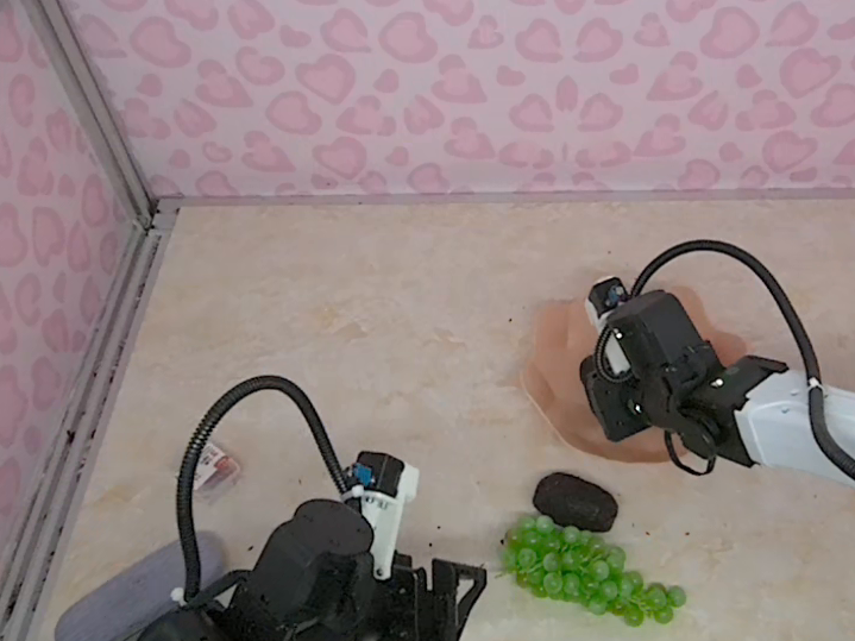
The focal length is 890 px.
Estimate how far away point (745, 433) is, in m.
0.666
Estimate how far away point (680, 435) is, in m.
0.717
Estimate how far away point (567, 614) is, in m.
0.865
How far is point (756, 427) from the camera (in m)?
0.654
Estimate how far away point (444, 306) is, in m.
1.120
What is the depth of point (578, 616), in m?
0.864
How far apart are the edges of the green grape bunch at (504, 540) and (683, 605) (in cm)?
18.3
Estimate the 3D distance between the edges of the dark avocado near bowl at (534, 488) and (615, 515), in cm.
8.7
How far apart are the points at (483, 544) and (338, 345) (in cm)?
31.6
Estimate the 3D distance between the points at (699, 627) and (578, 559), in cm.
13.6
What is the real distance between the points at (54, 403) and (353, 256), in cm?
40.0
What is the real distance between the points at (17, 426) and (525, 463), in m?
0.571
